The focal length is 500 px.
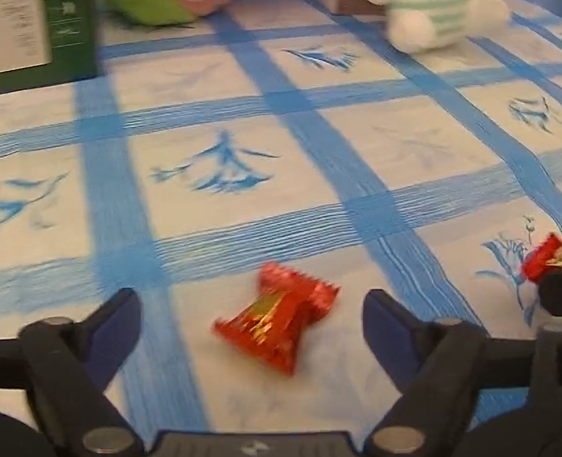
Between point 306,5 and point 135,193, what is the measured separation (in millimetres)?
317

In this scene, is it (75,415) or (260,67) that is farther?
(260,67)

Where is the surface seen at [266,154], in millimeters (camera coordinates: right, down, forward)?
(-8, -41, 277)

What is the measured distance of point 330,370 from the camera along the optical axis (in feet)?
0.61

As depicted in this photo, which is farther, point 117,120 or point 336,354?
point 117,120

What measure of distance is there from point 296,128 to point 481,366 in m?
0.23

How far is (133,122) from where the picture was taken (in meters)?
0.29

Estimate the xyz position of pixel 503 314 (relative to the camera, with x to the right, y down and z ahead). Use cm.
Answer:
(10.2, 4.1, 21.1)

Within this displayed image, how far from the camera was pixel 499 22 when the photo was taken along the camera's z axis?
37.8 cm

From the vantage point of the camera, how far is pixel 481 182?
27.8 centimetres

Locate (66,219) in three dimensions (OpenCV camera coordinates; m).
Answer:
(-0.104, -0.003, 0.226)

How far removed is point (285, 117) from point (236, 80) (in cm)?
5.5

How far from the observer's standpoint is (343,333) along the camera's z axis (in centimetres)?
19.9

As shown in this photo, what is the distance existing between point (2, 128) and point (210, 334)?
0.647 ft

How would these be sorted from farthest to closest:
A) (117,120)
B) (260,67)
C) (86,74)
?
1. (260,67)
2. (86,74)
3. (117,120)

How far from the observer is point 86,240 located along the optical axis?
21.8cm

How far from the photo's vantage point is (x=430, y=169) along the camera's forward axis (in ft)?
0.92

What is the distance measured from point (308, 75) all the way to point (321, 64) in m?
0.02

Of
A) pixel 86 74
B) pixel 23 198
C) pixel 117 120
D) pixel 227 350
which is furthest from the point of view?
pixel 86 74

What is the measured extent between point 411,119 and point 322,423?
0.714 ft

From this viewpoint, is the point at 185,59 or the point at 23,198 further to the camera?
the point at 185,59

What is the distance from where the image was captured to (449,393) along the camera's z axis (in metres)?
0.07

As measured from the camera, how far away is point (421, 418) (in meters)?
0.07
